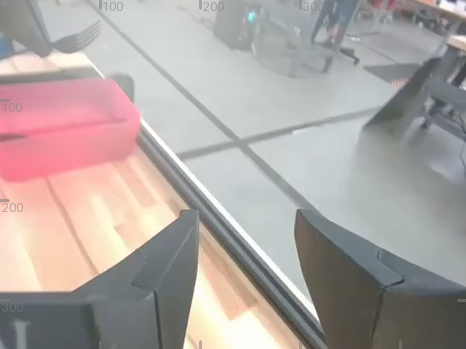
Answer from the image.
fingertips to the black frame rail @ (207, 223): 11 inches.
